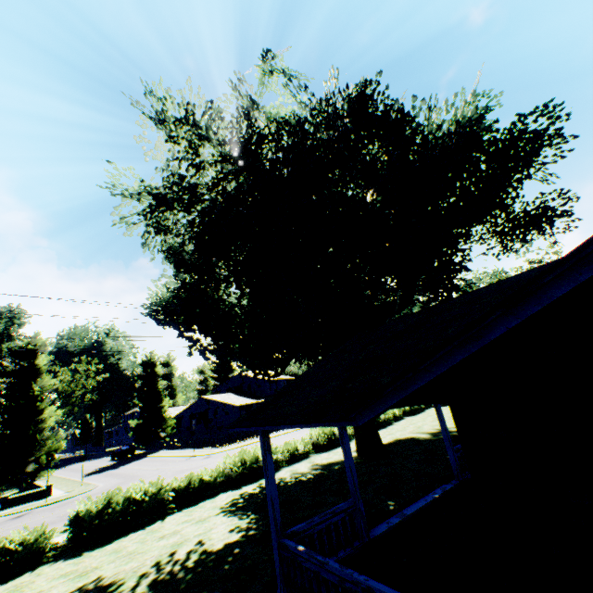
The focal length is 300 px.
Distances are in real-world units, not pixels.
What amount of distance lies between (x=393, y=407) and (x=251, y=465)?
16391 mm

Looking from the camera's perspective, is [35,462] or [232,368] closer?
[35,462]

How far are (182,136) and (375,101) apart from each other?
11.2 metres

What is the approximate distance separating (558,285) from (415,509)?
30.8ft

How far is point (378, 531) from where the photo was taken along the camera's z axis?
8062 mm

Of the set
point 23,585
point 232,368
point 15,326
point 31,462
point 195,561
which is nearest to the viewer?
point 195,561

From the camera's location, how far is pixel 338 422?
4336 millimetres

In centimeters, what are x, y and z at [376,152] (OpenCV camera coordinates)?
(456, -820, 1688)

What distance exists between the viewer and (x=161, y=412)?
4747 cm

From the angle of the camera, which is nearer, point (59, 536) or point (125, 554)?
point (125, 554)

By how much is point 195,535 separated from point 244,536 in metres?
2.18

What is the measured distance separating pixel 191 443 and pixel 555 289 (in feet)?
146

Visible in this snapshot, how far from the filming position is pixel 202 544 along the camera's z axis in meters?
9.77

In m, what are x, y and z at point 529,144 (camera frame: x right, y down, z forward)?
(11.76, -7.69, 14.96)

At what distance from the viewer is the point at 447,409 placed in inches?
1233

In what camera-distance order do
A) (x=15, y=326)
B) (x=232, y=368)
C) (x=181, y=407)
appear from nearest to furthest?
1. (x=15, y=326)
2. (x=181, y=407)
3. (x=232, y=368)

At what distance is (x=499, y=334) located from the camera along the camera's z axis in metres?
2.71

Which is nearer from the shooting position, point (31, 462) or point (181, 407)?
point (31, 462)

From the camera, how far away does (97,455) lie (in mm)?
58719

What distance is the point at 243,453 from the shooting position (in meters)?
17.8

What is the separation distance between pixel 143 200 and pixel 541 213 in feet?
69.2

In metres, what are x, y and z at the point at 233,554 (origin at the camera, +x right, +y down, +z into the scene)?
(-1.83, 7.57, 8.70)

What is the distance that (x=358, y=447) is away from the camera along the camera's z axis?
18.3m
